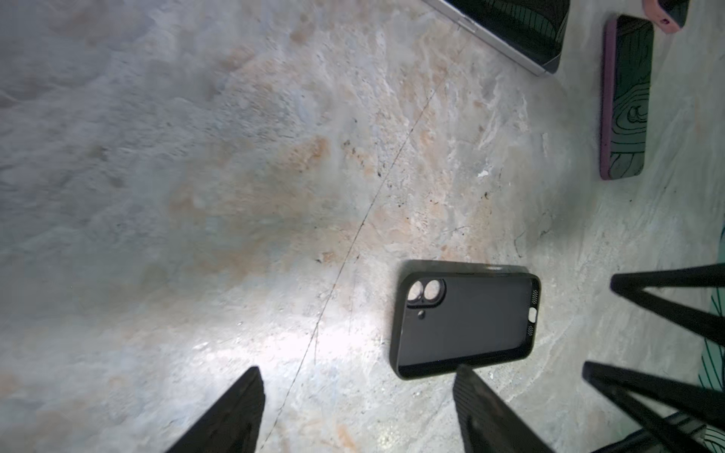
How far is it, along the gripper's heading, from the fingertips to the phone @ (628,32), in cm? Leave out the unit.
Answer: 23.9
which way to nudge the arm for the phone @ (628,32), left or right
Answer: right
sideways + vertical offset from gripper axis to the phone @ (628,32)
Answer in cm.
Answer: right 26.8; up 14.1
